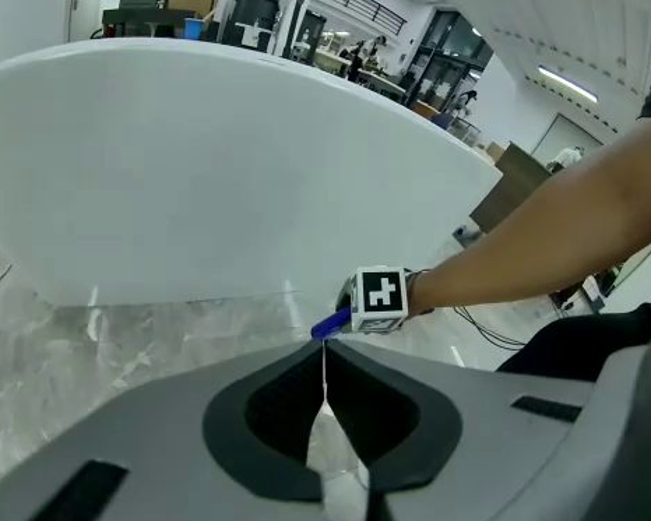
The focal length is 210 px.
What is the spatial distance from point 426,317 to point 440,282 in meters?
0.67

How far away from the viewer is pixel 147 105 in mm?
156

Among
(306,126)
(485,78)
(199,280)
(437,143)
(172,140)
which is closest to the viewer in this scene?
(172,140)

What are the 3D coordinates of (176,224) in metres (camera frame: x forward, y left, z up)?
(0.307, 0.250, 0.056)

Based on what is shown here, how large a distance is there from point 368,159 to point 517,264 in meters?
0.28

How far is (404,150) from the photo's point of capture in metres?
0.35

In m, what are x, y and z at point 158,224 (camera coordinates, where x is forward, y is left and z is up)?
(0.291, 0.276, 0.054)

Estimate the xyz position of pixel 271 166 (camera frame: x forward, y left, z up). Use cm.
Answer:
(29.1, 8.1, 14.0)

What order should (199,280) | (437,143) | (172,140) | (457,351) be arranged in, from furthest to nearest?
(457,351)
(199,280)
(437,143)
(172,140)

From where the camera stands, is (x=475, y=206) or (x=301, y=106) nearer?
(x=301, y=106)

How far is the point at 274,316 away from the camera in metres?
0.58

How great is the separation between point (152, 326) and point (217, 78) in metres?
0.53

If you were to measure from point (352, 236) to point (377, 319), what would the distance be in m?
0.31

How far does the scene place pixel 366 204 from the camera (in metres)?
0.44

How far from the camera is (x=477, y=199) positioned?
0.63 m

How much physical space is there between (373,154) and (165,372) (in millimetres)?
621

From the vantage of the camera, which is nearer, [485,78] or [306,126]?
[306,126]

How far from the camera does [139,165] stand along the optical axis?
8.10 inches

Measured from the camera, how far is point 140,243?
30.3cm

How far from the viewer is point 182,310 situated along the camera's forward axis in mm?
475

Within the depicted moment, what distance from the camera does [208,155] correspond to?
0.788 ft

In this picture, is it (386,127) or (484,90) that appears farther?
(484,90)

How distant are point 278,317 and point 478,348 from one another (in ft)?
2.94
